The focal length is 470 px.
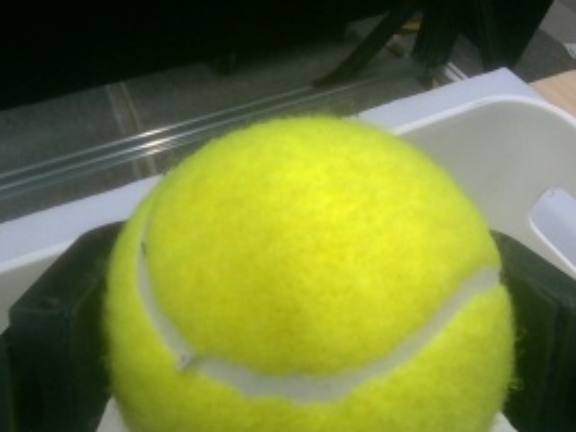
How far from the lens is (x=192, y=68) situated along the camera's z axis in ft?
4.459

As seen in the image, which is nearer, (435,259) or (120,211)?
(435,259)

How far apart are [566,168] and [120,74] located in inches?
46.26

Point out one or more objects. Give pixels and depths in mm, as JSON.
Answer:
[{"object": "bin", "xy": [540, 176], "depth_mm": 180}, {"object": "tennis ball", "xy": [311, 307], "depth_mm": 60}]

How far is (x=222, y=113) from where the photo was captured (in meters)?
1.261

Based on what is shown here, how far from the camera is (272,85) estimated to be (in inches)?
53.31

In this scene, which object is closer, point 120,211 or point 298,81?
point 120,211

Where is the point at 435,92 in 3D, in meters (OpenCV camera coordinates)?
(0.094, -0.079, 0.311)

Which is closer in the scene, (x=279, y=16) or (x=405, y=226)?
(x=405, y=226)

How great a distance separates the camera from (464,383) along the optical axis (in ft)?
0.218

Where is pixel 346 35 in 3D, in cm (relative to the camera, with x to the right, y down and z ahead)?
(18.4, -57.6, 152.9)

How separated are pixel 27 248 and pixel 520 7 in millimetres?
1287

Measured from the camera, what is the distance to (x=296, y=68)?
1.407 metres

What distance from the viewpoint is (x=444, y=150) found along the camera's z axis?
6.83 inches

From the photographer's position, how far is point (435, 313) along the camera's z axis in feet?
0.215

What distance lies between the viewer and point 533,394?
77 mm

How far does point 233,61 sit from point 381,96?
0.441 metres
